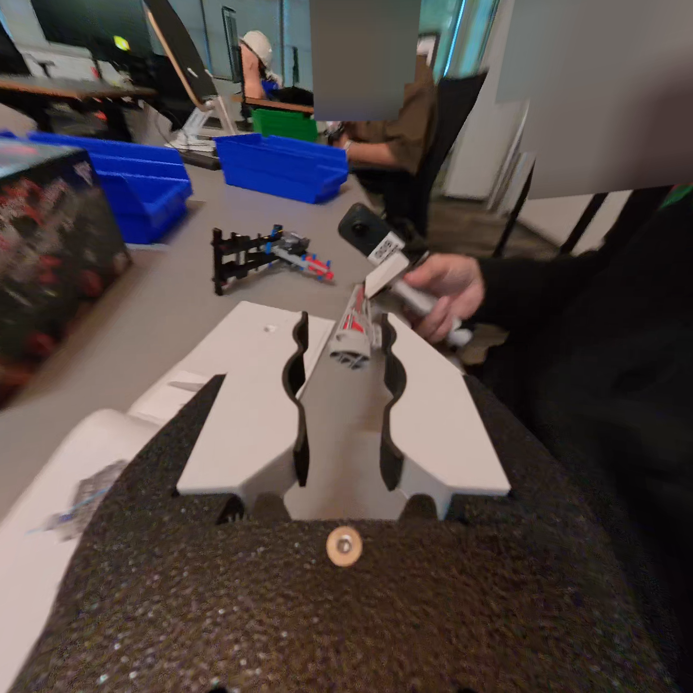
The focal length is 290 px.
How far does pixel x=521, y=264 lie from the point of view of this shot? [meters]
0.33m

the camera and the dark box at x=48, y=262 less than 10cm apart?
nope

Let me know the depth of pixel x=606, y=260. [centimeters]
30cm

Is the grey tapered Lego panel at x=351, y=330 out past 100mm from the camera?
yep

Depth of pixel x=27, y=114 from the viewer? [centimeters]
232cm

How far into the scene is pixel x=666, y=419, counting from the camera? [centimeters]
19cm

